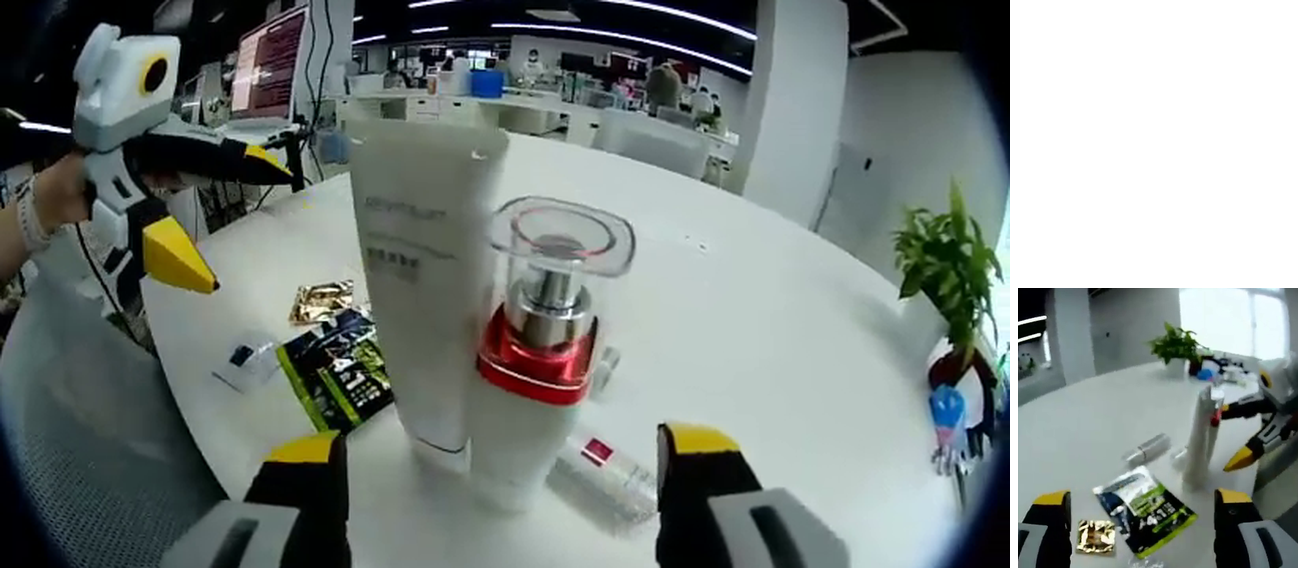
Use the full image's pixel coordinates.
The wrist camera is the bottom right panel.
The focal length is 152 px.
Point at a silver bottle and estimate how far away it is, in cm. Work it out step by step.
Position in the image: (1146, 449)
Endpoints: (1143, 442), (1153, 460)
Apparent size = √((1153 − 1143)² + (460 − 442)²) = 21 px
Real size ≈ 4.6 cm
Distance from the camera = focal length × real size / apparent size = 152 × 4.6 / 21 = 33.3 cm
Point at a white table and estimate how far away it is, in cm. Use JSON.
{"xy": [1051, 445], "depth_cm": 40.1}
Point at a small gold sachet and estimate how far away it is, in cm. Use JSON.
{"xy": [1094, 534], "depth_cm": 19.0}
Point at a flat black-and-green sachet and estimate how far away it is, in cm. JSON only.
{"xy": [1145, 510], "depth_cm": 22.5}
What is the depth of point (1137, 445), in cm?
37.7
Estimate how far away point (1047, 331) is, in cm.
201.3
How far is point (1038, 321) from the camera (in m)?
2.93
